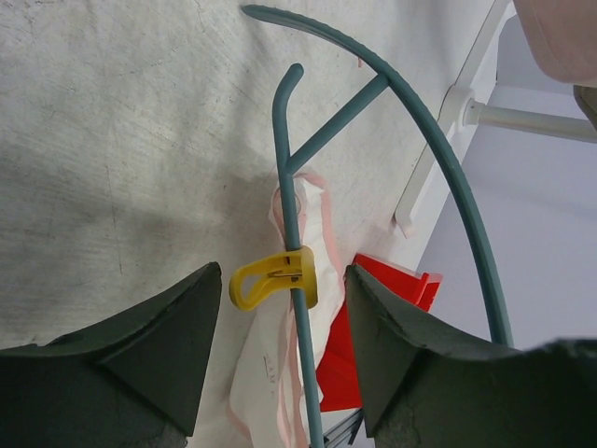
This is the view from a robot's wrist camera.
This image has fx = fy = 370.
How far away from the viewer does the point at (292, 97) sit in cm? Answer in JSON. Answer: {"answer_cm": 21.5}
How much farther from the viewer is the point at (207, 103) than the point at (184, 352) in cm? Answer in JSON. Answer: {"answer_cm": 6.3}
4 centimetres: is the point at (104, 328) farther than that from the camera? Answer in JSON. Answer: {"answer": true}
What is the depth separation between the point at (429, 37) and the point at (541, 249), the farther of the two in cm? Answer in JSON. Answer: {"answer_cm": 33.0}
